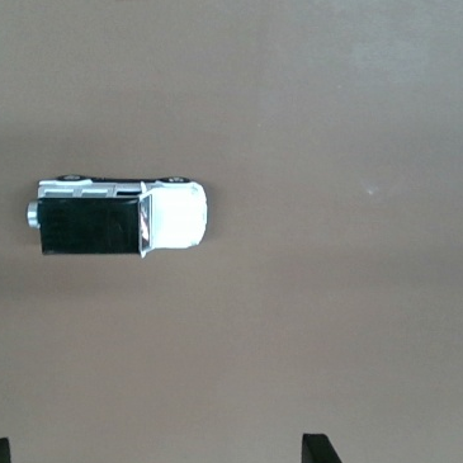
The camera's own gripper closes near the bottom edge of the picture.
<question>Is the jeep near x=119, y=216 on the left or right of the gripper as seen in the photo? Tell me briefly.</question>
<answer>I'm going with left.</answer>
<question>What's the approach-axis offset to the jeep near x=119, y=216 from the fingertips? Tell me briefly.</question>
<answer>0.192 meters ahead.</answer>
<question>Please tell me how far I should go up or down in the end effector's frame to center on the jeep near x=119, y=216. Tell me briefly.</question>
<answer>It's 0.076 meters up.</answer>
